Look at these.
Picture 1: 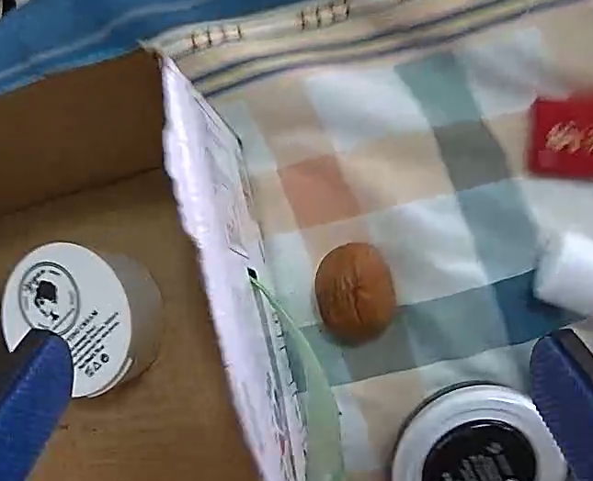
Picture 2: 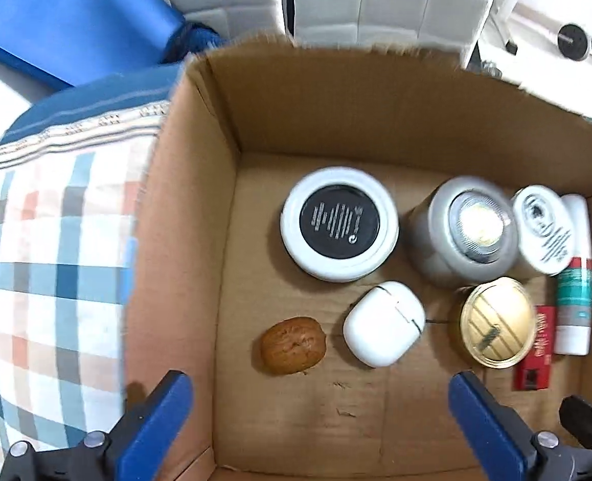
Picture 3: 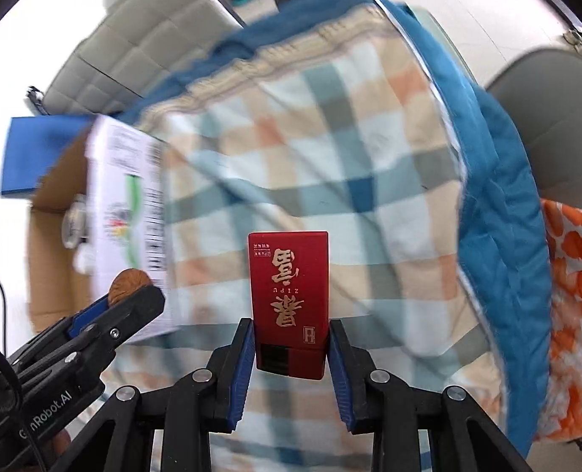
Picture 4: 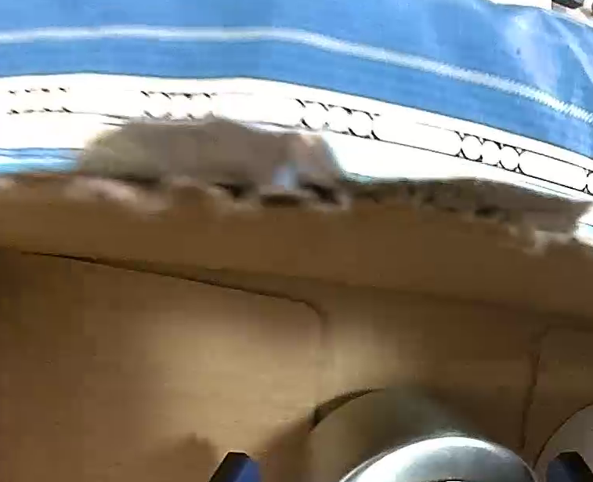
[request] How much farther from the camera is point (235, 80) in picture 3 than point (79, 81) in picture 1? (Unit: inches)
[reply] 2.4 inches.
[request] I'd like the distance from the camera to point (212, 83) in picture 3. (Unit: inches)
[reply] About 9.6 inches.
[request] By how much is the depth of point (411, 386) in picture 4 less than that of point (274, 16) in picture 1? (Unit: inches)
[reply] 3.7 inches.
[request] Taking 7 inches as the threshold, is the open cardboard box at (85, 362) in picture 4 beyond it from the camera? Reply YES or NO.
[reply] NO.
